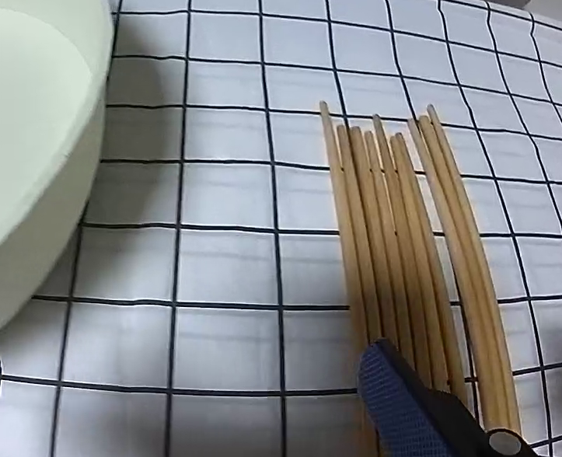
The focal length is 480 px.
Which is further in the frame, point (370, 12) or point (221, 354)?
point (370, 12)

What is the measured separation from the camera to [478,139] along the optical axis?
0.968ft

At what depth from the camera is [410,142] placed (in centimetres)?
28.1

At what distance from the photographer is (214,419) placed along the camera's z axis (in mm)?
185

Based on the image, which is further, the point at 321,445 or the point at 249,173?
the point at 249,173

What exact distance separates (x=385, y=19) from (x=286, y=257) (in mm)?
202

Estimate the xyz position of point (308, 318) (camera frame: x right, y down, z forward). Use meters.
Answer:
(0.013, 0.041, 0.216)

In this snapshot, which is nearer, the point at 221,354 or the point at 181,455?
the point at 181,455

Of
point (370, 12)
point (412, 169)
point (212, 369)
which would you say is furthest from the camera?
point (370, 12)

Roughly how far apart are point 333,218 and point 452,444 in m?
0.173

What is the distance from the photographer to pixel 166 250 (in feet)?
0.719

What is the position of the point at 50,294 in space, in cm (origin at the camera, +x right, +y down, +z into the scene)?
(-10.3, 3.1, 19.7)

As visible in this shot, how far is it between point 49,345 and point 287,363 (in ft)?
0.342

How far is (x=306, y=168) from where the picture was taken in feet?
0.845

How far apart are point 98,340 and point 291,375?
0.085 metres

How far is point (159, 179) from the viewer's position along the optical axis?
238mm

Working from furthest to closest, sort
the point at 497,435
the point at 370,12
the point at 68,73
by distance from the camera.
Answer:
the point at 370,12 > the point at 68,73 > the point at 497,435

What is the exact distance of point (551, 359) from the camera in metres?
0.227

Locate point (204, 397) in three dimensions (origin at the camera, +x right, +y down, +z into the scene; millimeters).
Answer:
(-30, 71, 189)

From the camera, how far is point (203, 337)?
0.202 m

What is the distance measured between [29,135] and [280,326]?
15.4cm

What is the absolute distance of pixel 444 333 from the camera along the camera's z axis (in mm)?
221

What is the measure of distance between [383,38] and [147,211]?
0.208m
